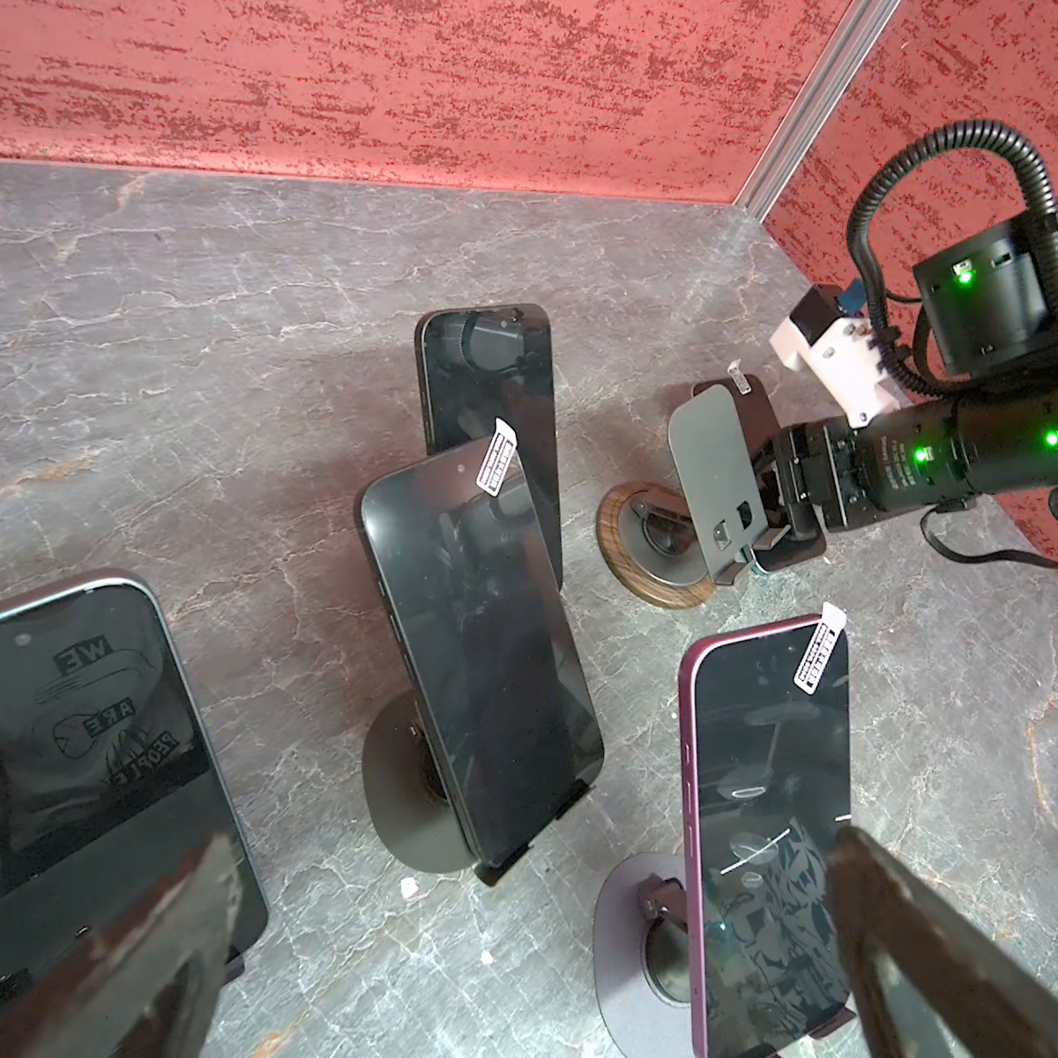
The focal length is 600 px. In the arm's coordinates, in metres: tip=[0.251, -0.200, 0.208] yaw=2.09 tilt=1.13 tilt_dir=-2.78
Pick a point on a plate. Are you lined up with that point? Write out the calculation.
Plate: at (709, 468)
Where the gripper would land if lowered vertically: (374, 950)
Gap right in the image: about 0.144 m
Gap up in the image: about 0.208 m
Image right, in the arm's axes = (cos(yaw), sin(yaw)) = (cos(2.09), sin(2.09)) = (-0.496, 0.868)
Image up, in the arm's axes = (-sin(yaw), cos(yaw)) = (-0.868, -0.496)
Move = gap right * image right + gap up * image up = 0.144 * (-0.496, 0.868) + 0.208 * (-0.868, -0.496) = (-0.252, 0.022) m
Goal = tip + move = (0.251, -0.200) + (-0.252, 0.022) = (-0.001, -0.178) m
Length of the move = sqrt((-0.252)^2 + 0.022^2) = 0.253 m
Lined up (within 0.02 m)? 0.253 >= 0.02, so no
